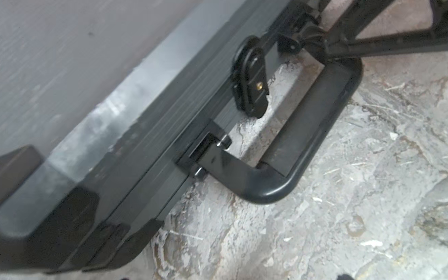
In this image, the depth of the latch at (x=250, y=83) is roughly 16 centimeters.
Pixel (x=55, y=171) sits 9 centimeters from the camera.
Comparing how far pixel (x=118, y=220) and pixel (x=354, y=54) are from the camera, the farther is pixel (x=354, y=54).
Out of pixel (x=53, y=47) and pixel (x=269, y=211), closest to the camera is pixel (x=53, y=47).
